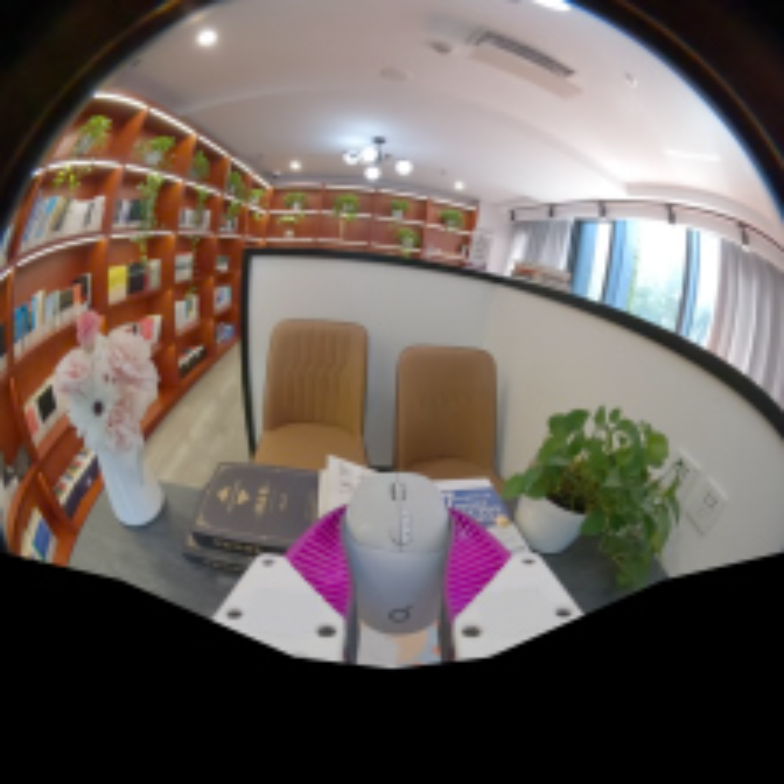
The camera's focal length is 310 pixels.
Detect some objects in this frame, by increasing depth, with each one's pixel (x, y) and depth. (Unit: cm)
- green potted plant: [600, 474]; 32.4 cm
- thick black book: [225, 561]; 34.3 cm
- thick black book: [250, 509]; 40.4 cm
- white flower vase: [544, 526]; 43.1 cm
- brown leather chair: [446, 397]; 108.1 cm
- brown leather chair: [316, 372]; 122.5 cm
- ceiling light fixture: [372, 155]; 186.2 cm
- gray curtain: [533, 239]; 356.0 cm
- green potted plant: [295, 201]; 369.0 cm
- green potted plant: [397, 208]; 390.3 cm
- green potted plant: [453, 218]; 399.1 cm
- green potted plant: [407, 239]; 412.6 cm

